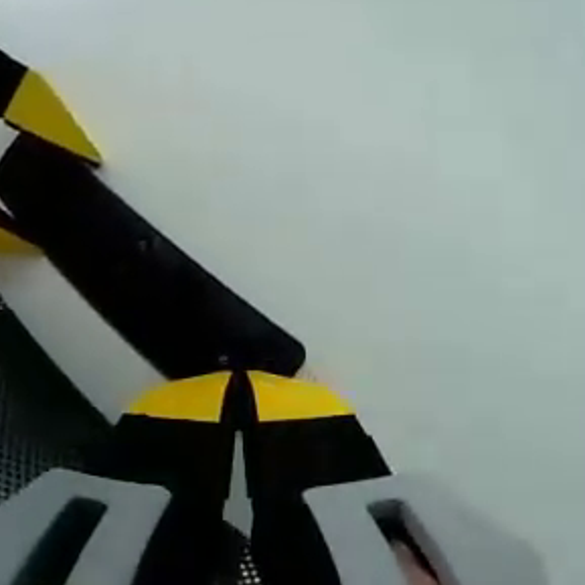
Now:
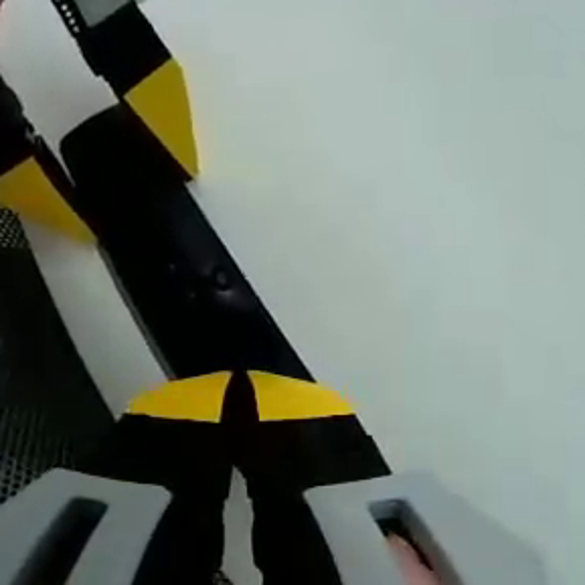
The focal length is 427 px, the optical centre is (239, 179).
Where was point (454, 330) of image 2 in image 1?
[393, 224]
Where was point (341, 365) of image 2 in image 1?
[285, 294]
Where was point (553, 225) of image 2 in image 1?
[471, 84]
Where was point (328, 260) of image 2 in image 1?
[241, 196]
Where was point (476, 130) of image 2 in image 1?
[356, 22]
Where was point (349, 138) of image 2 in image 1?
[229, 77]
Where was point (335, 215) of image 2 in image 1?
[234, 153]
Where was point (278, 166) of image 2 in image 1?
[171, 128]
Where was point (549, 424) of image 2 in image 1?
[543, 291]
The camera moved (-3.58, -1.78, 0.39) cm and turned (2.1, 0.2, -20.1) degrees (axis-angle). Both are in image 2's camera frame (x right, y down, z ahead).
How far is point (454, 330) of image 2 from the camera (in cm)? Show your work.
Match in image 1: (393, 224)
Lens distortion: too large to triangulate
Depth ≈ 13.5 cm
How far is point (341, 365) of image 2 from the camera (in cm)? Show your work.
Match in image 1: (285, 294)
Lens distortion: too large to triangulate
Depth ≈ 13.6 cm
